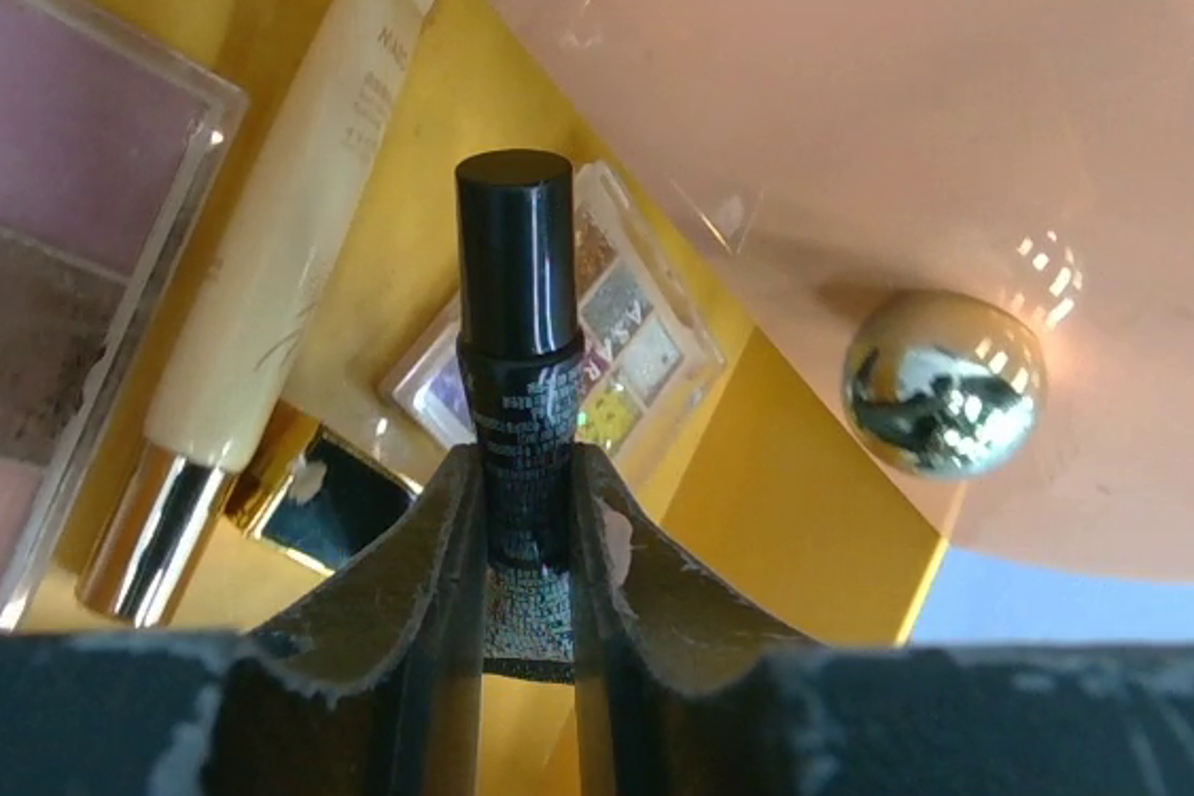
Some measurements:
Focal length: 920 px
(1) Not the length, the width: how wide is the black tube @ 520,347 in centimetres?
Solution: 1.6 cm.
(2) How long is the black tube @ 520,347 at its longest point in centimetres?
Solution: 5.9 cm.
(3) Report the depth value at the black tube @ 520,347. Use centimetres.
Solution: 12.1 cm.
